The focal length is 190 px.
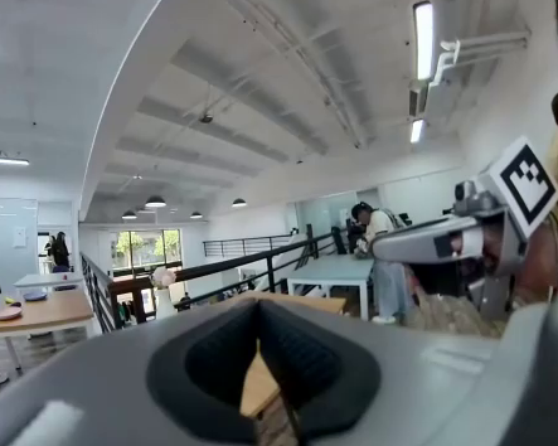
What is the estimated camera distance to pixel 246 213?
24.653 feet

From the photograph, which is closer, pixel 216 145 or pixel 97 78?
pixel 97 78

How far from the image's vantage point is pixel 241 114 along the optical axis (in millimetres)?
3693

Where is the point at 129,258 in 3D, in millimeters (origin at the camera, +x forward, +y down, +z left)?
(6169, 1569, 5888)

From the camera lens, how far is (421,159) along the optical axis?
4922mm

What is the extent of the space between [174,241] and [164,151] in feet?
14.01

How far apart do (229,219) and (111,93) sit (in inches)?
276.41

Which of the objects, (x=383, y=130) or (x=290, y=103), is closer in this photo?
(x=290, y=103)

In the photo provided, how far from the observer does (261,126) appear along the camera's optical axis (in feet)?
14.34

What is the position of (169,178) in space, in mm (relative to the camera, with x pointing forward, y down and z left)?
(5760, -1520, 3770)

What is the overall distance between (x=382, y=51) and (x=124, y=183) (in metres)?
7.84

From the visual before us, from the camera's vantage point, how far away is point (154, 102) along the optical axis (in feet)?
8.82

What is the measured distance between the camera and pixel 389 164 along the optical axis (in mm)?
5425

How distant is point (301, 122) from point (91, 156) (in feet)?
14.40

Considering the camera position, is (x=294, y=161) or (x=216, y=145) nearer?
(x=216, y=145)

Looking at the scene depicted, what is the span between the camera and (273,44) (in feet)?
5.81

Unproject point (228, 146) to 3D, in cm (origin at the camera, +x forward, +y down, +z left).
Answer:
(515.6, -224.6, 145.3)

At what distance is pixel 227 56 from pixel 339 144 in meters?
4.86

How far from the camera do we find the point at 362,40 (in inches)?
74.07

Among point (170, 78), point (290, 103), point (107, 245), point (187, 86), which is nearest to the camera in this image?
point (170, 78)

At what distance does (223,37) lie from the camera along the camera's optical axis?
1.72 metres

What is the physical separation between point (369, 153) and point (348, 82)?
138.74 inches

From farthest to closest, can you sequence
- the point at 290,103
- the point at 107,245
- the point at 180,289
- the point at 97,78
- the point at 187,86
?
the point at 180,289, the point at 107,245, the point at 290,103, the point at 187,86, the point at 97,78
